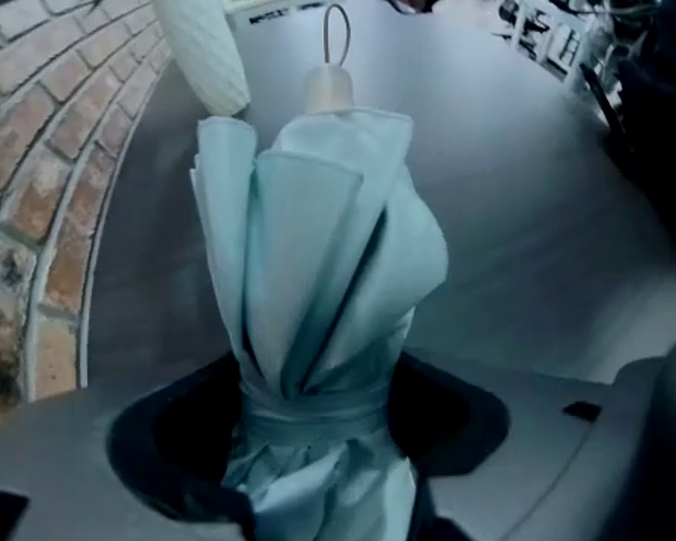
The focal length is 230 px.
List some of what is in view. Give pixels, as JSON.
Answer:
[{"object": "handle", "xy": [330, 92]}]

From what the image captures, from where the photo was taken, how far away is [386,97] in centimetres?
24.0

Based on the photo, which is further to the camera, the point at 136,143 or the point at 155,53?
the point at 155,53

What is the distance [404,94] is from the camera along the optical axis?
0.24 metres

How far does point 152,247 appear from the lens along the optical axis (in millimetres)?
186

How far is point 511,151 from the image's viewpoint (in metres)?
0.21

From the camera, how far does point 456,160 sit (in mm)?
202

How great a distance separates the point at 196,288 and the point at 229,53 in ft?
0.90

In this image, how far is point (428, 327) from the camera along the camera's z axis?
0.16m

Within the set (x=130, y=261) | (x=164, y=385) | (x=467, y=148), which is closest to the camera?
(x=164, y=385)

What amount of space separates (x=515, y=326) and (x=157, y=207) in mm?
357

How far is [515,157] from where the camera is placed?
0.20 m

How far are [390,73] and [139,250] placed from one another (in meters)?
0.41

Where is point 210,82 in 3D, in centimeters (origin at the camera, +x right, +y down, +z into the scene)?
(-14.7, -21.9, 18.7)

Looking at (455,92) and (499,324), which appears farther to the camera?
(455,92)

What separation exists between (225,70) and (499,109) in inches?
14.14

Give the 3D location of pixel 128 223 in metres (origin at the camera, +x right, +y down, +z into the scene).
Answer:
(-0.241, -0.048, 0.198)

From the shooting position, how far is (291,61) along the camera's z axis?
0.958 feet
